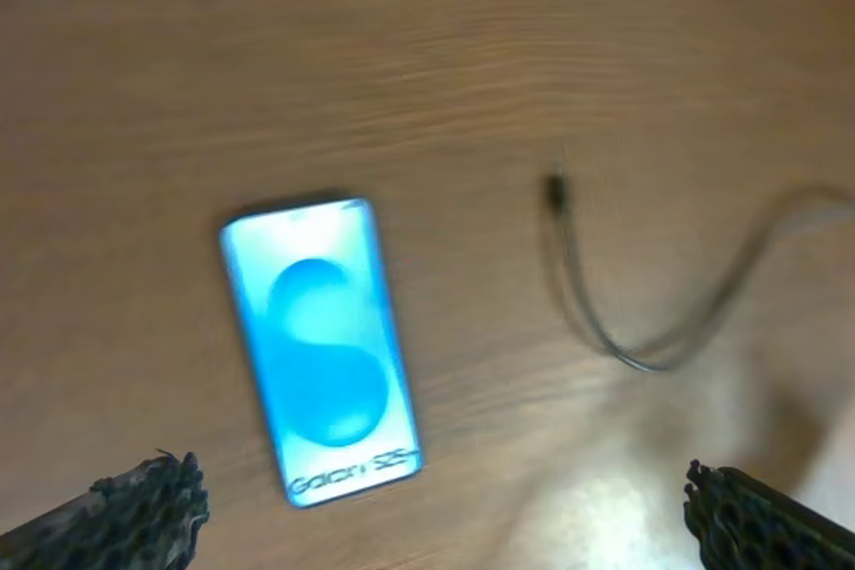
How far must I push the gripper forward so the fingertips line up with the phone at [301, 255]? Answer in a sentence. For the fingertips to be even with the phone at [301, 255], the arm must advance 0.19 meters.
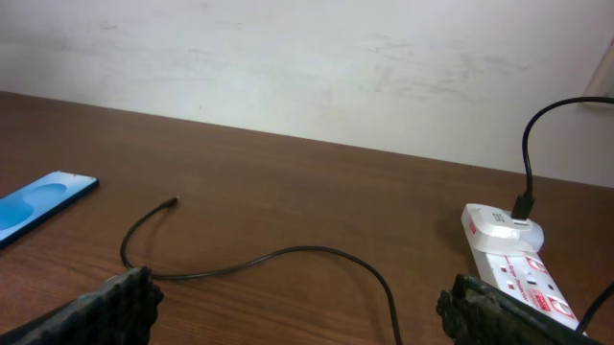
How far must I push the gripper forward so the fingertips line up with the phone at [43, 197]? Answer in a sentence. For the fingertips to be even with the phone at [43, 197], the arm must advance 0.26 meters.
